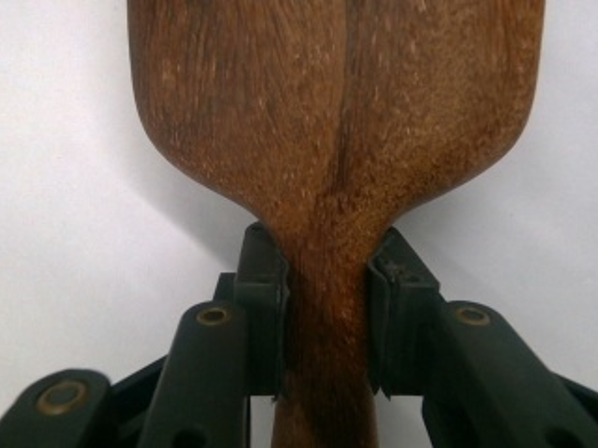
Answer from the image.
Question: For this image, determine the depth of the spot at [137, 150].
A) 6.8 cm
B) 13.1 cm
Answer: B) 13.1 cm

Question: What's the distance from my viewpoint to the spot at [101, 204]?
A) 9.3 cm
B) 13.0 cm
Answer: B) 13.0 cm

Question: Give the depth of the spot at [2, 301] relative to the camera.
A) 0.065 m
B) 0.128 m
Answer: B) 0.128 m

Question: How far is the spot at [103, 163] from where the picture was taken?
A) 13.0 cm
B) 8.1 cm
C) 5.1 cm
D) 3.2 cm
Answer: A) 13.0 cm

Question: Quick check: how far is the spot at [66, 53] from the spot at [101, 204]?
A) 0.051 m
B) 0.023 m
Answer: A) 0.051 m

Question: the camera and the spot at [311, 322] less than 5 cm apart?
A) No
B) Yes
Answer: A) No

